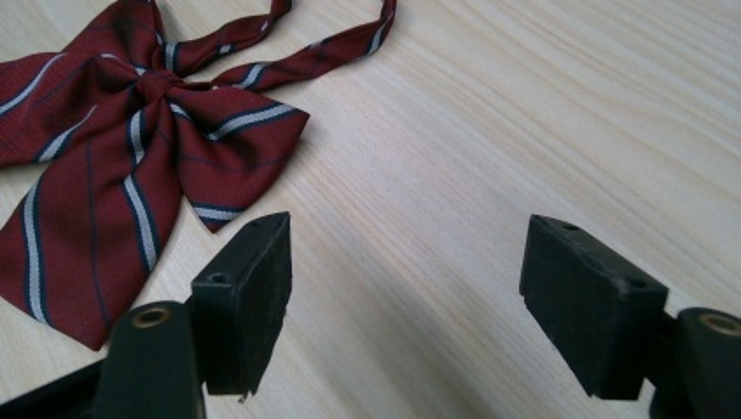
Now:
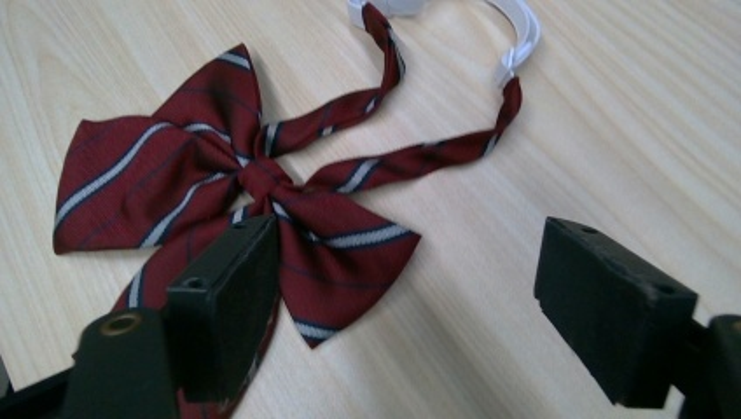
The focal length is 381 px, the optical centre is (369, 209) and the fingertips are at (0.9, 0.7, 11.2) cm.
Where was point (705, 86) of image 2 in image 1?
out of view
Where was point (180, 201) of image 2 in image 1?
[82, 117]
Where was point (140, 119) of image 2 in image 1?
[45, 55]
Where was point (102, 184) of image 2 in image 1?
[4, 111]
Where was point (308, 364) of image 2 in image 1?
[209, 249]
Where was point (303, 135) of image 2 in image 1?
[201, 51]
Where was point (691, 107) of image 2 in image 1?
out of view
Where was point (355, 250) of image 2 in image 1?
[249, 128]
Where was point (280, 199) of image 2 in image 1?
[175, 97]
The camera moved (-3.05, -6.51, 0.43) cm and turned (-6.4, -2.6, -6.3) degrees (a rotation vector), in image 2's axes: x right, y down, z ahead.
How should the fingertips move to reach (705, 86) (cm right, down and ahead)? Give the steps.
Same point in image 1: out of view, so can't triangulate
Depth ≈ 16.0 cm
Right of the camera = (x - centre x) · depth / focal length = (705 - 369) · 16.0 / 381 = 14.1 cm
Down from the camera = (y - centre y) · depth / focal length = (86 - 209) · 16.0 / 381 = -5.2 cm
From the fingertips = (right, down, depth) - fingertips = (14.1, -5.2, 16.0) - (0.9, 0.7, 11.2) = (13.2, -5.9, 4.8) cm
Between the fingers? no
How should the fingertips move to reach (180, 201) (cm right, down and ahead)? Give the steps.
Same point in image 1: (82, 117)
Lens distortion: small
Without the rotation = (82, 117) rotated by (6.4, 2.6, 6.3) degrees = (112, 44)
Parallax in y = 44 - 201 = -157 px
Pixels from centre = 44 - 209 = -165 px
Depth = (focal length · move down - pixels from centre · move ahead) / parallax = (381 · (-6.51) - (-165) · 0.43) / (-157) = (-2480.31 - (-70.95)) / (-157) = -2409.36 / (-157) = 15.3 cm
Right of the camera = (x - centre x) · depth / focal length = (180 - 369) · 15.3 / 381 = -7.6 cm
Down from the camera = (y - centre y) · depth / focal length = (201 - 209) · 15.3 / 381 = -0.3 cm
From the fingertips = (right, down, depth) - fingertips = (-7.6, -0.3, 15.3) - (0.9, 0.7, 11.2) = (-8.5, -1.0, 4.1) cm
Between the fingers? no
